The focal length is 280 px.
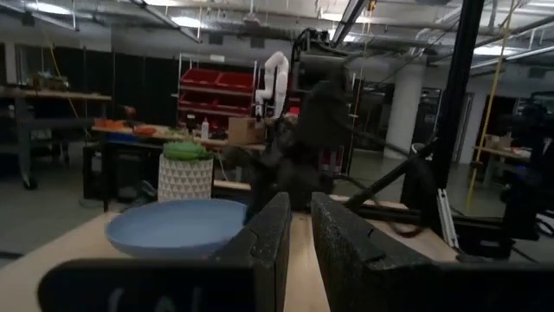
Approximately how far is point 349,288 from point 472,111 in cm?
560.5

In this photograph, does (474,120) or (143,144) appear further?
(474,120)

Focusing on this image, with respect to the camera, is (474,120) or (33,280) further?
(474,120)

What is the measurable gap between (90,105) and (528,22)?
5.856 metres

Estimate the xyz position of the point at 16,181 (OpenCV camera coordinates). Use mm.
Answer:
(-2804, 243, 2956)

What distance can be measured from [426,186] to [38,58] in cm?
540.8

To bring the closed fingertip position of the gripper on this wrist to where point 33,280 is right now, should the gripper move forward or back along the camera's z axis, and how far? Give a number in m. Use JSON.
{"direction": "forward", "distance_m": 0.216}

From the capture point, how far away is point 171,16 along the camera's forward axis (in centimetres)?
454.2

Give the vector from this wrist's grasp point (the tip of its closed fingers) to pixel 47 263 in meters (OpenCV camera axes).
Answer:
(-0.312, 0.116, 0.251)

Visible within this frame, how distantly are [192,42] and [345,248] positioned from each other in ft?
17.203

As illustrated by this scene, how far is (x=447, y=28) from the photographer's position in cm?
392.4

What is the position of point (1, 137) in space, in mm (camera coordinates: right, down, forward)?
(-3062, -235, 3061)

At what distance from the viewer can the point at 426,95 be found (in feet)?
15.750

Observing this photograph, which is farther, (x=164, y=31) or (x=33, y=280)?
(x=164, y=31)

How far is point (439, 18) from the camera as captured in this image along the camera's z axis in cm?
387.7

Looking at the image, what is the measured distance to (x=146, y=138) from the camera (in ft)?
8.849

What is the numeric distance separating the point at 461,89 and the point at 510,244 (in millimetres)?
452

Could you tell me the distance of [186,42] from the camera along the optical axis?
4691 mm

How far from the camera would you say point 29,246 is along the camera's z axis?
185.9cm

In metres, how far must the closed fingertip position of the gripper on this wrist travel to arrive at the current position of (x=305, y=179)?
0.264

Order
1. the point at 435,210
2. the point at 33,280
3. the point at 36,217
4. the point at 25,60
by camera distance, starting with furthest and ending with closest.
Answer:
the point at 25,60 → the point at 36,217 → the point at 435,210 → the point at 33,280

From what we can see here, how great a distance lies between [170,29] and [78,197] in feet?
10.452

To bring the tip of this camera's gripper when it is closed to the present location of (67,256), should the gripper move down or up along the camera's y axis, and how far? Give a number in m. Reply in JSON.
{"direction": "down", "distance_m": 0.114}

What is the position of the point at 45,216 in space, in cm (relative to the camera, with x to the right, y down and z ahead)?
(-193.7, 47.6, 229.7)

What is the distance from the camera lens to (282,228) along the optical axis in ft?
0.246

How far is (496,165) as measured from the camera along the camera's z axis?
4.314m

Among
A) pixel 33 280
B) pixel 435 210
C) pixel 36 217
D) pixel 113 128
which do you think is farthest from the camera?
pixel 113 128
